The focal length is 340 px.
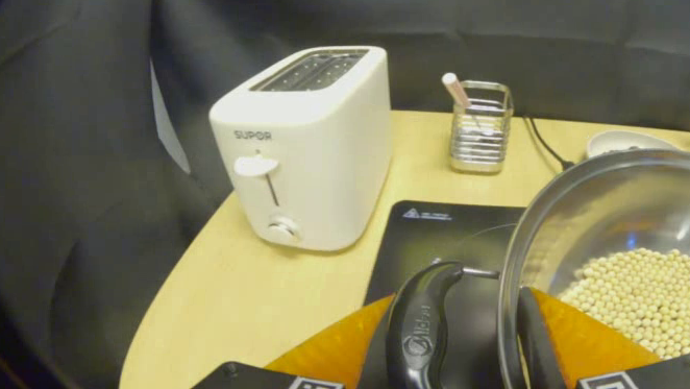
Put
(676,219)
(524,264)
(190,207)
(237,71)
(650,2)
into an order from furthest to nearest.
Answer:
(190,207)
(237,71)
(650,2)
(676,219)
(524,264)

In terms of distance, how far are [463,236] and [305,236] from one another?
156 millimetres

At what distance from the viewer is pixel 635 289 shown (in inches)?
6.32

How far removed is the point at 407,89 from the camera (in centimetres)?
56.5

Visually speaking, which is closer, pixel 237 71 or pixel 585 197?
pixel 585 197

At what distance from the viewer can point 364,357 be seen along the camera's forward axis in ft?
0.342

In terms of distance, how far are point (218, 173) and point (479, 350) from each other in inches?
28.99

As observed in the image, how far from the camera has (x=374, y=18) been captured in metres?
0.478

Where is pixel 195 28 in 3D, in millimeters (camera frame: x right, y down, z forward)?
(-331, -341, 544)

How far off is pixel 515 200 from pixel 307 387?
370 mm

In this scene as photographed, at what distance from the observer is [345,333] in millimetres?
122

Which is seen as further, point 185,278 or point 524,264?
point 185,278

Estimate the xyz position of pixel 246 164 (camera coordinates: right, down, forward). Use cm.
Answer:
(-8.8, -2.7, 28.4)

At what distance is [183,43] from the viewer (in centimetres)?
56.7

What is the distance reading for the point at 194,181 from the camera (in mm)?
771

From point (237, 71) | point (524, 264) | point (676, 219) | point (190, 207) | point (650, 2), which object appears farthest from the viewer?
point (190, 207)

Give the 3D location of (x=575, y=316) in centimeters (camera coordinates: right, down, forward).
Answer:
(8.4, 5.9, 10.0)

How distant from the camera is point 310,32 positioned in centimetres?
52.1

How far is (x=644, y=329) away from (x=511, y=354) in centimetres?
13.1

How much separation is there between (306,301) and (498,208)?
0.216 metres

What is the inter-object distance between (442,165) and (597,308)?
325 mm

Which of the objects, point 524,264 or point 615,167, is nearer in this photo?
point 524,264

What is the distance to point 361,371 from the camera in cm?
9.5
